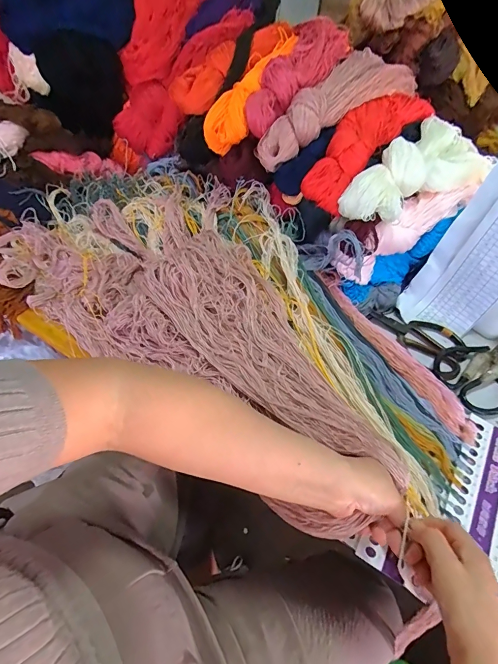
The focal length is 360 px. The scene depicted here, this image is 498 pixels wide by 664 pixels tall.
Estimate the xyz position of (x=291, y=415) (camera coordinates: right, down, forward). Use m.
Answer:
(0.052, 0.103, 0.444)

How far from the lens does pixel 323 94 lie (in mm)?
559

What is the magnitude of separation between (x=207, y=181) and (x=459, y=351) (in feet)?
1.653

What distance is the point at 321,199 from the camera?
550 mm

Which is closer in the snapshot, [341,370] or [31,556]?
[31,556]

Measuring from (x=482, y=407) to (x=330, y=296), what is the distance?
26.6 centimetres

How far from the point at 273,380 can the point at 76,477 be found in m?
0.323

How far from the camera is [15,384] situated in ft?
0.762

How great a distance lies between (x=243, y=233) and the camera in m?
0.601

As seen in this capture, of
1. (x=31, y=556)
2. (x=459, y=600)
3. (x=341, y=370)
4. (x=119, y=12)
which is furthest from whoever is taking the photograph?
(x=119, y=12)

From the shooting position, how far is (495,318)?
569 mm

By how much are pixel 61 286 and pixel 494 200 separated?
67.4 cm

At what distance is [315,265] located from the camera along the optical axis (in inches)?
23.85

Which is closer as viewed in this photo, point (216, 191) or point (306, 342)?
point (306, 342)

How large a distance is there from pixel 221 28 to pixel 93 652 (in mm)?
850

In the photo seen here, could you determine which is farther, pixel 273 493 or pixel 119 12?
pixel 119 12

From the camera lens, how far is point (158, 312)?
522mm

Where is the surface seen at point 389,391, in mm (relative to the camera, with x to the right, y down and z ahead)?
(189, 80, 491)

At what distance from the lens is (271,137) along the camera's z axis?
0.563 meters

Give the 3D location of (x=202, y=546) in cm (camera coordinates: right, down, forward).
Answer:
(-9.4, 44.0, 74.5)

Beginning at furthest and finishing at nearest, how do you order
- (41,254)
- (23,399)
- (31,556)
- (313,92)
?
1. (41,254)
2. (313,92)
3. (31,556)
4. (23,399)

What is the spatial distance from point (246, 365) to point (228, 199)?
0.304 meters

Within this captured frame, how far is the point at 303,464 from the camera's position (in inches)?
12.90
